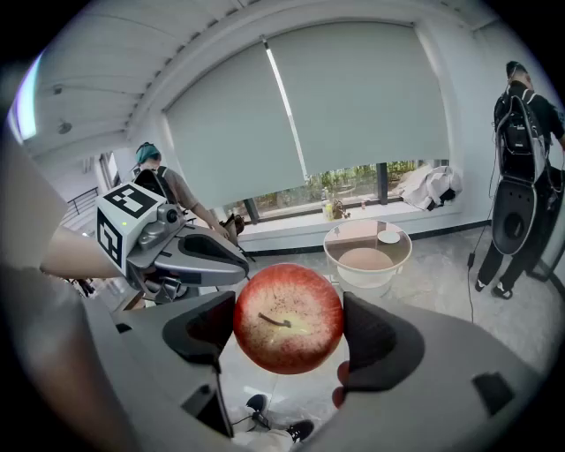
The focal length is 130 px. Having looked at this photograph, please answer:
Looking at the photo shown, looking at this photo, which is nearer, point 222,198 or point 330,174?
point 330,174

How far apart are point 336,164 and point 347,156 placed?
149mm

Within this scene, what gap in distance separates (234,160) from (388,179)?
2.193 m

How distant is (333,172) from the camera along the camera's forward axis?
162.0 centimetres

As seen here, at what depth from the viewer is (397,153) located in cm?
111.9

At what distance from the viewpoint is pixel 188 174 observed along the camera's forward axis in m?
1.902

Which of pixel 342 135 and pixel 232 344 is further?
pixel 342 135

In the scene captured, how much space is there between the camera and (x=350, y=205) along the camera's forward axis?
5.416ft

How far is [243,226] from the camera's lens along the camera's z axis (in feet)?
6.744

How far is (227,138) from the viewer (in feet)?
4.910

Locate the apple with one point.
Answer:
(288, 318)

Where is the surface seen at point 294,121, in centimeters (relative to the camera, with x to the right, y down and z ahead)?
(12.1, -117.9, 125.4)

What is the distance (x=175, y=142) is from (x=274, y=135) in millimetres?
1782

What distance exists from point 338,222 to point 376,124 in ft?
3.893

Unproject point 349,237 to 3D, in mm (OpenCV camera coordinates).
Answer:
(596, 87, 1141)

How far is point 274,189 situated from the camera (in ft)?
5.595

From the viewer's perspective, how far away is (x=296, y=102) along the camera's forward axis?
1.145 meters

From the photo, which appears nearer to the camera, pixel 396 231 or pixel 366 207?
pixel 396 231
